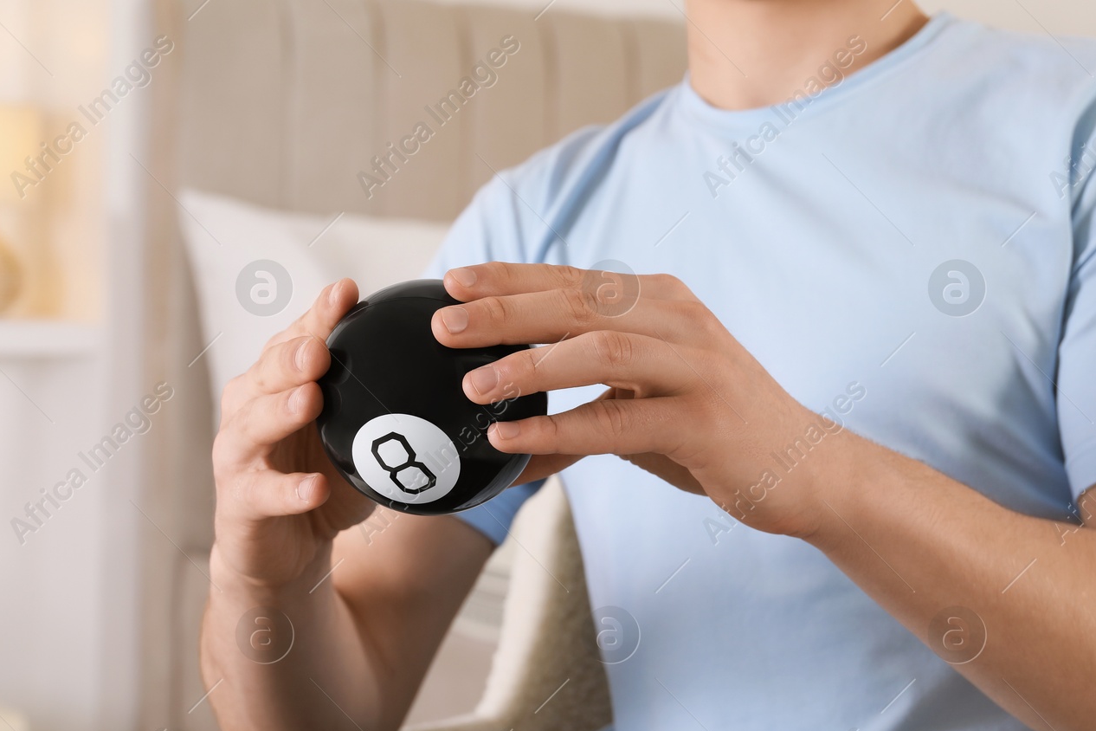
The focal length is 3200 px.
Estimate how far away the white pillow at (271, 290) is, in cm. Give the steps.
Edge pixels: (180, 227), (447, 227)
True size ≈ 24.7 cm
Size in the image = 447 − 180 = 267 px
Distance from the camera = focal length × true size / size in the image = 3200 × 24.7 / 267 = 296.0 cm
